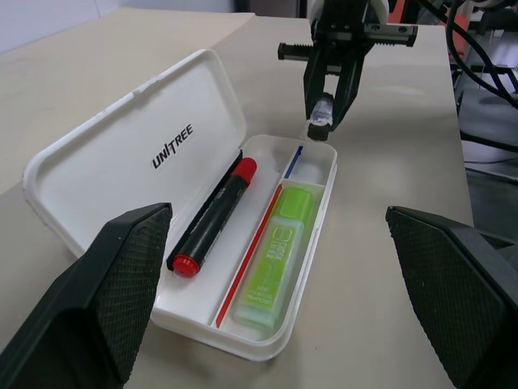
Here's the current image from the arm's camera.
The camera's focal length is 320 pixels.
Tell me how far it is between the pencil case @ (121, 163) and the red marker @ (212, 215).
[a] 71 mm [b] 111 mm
a
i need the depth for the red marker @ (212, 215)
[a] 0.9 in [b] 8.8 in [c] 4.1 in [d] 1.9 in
b
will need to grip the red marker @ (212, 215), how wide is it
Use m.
0.017 m
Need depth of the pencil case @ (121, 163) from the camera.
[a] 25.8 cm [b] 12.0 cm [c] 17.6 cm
c
